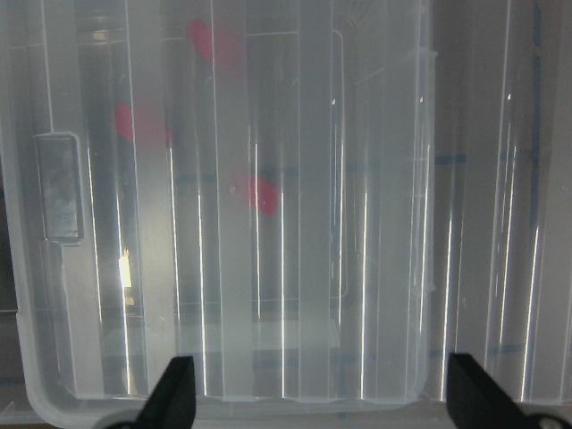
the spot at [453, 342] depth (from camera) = 51 cm
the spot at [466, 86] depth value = 47 cm
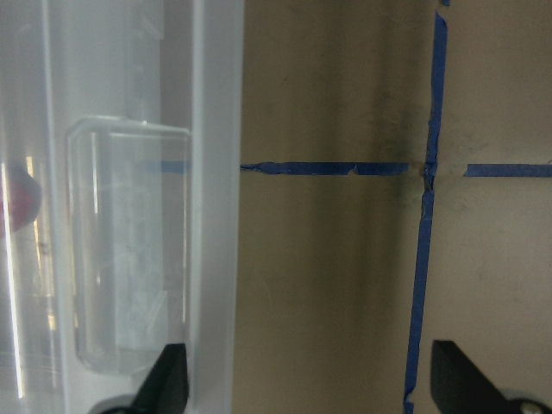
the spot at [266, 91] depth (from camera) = 30 cm
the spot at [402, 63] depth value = 30 cm
